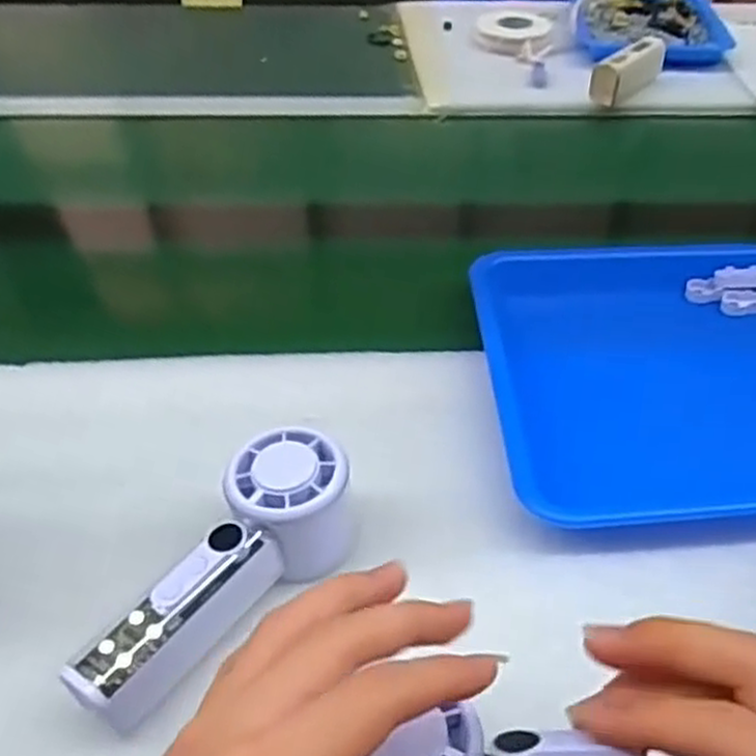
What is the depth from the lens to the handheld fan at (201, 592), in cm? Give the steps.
Edges: (342, 447), (115, 730)
Physical size across the view: about 16.6 cm
Size in the image = sqrt((342 - 115)^2 + (730 - 447)^2) = 363 px
Focal length: about 790 px
Depth = focal length * physical size / size in the image = 790 * 16.6 / 363 = 36.1 cm
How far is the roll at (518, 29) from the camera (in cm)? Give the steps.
Edges: (474, 26), (551, 37)
Physical size across the view: about 9.4 cm
Size in the image = sqrt((551 - 474)^2 + (37 - 26)^2) = 78 px
Depth = focal length * physical size / size in the image = 790 * 9.4 / 78 = 95.2 cm
